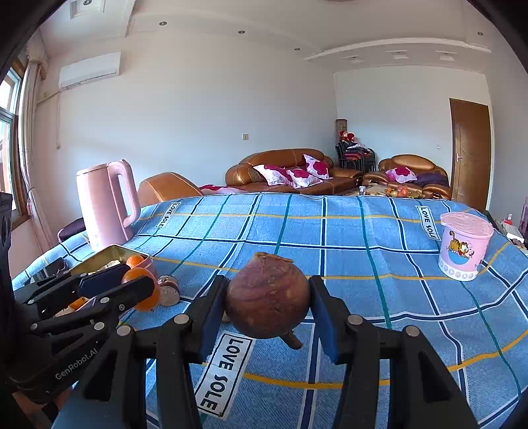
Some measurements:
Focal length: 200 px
**Question:** Between the brown-purple round fruit at x=268, y=298 and the blue checked cloth at x=363, y=238, what's the distance? Reply in plain English.
**Answer:** It's about 30.0 centimetres.

**Question:** Give me the depth of the blue checked cloth. Reply in plain English.
**Answer:** Its depth is about 33.5 centimetres.

**Question:** Determine the physical width of the brown-purple round fruit. Reply in plain English.
**Answer:** My estimate is 4.4 centimetres.

